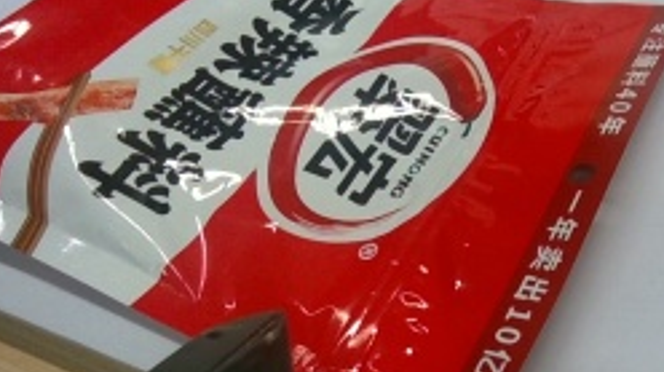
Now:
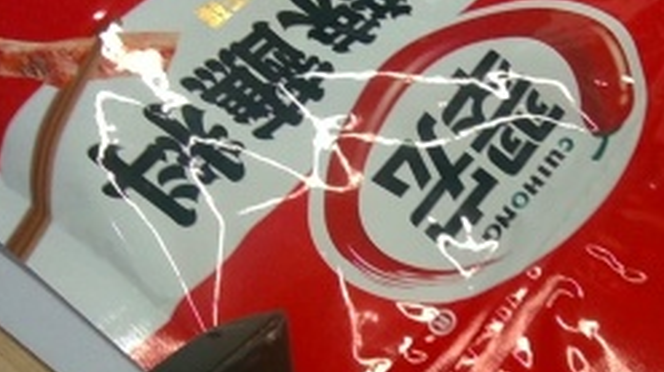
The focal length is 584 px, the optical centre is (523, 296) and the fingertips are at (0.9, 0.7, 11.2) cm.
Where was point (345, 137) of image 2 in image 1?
[279, 142]
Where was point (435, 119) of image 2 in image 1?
[345, 124]
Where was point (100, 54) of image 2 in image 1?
[77, 98]
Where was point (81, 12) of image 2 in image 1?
[57, 69]
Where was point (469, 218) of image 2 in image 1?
[379, 185]
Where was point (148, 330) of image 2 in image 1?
[142, 290]
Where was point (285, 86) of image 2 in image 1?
[226, 113]
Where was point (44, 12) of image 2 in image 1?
[25, 71]
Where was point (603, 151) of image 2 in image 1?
[468, 131]
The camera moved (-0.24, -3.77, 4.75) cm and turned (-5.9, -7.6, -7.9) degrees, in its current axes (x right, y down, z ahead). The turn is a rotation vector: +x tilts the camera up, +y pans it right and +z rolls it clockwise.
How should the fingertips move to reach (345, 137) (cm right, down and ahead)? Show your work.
Same point in image 1: (279, 142)
Lens distortion: small
With the camera's turn undone = (279, 142) rotated by (5.9, 7.6, 7.9) degrees = (386, 57)
Parallax in y = 57 - 137 = -80 px
Pixels from centre = 57 - 296 = -239 px
Depth = (focal length * move down - pixels from centre * move ahead) / parallax = (584 * (-3.77) - (-239) * 4.75) / (-80) = (-2201.68 - (-1135.25)) / (-80) = -1066.43 / (-80) = 13.3 cm
Right of the camera = (x - centre x) * depth / focal length = (345 - 523) * 13.3 / 584 = -4.1 cm
Down from the camera = (y - centre y) * depth / focal length = (137 - 296) * 13.3 / 584 = -3.6 cm
Offset = (right, down, depth) - fingertips = (-4.1, -3.6, 13.3) - (0.9, 0.7, 11.2) = (-5.0, -4.3, 2.1) cm
Would the fingertips close on that exact spot? no
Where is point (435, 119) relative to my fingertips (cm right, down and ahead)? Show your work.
Same point in image 1: (345, 124)
Lens distortion: small
With the camera's turn undone = (345, 124) rotated by (5.9, 7.6, 7.9) degrees = (451, 44)
Parallax in y = 44 - 119 = -75 px
Pixels from centre = 44 - 296 = -252 px
Depth = (focal length * move down - pixels from centre * move ahead) / parallax = (584 * (-3.77) - (-252) * 4.75) / (-75) = (-2201.68 - (-1197)) / (-75) = -1004.68 / (-75) = 13.4 cm
Right of the camera = (x - centre x) * depth / focal length = (435 - 523) * 13.4 / 584 = -2.0 cm
Down from the camera = (y - centre y) * depth / focal length = (119 - 296) * 13.4 / 584 = -4.1 cm
Offset = (right, down, depth) - fingertips = (-2.0, -4.1, 13.4) - (0.9, 0.7, 11.2) = (-2.9, -4.8, 2.2) cm
Would the fingertips close on that exact spot? no
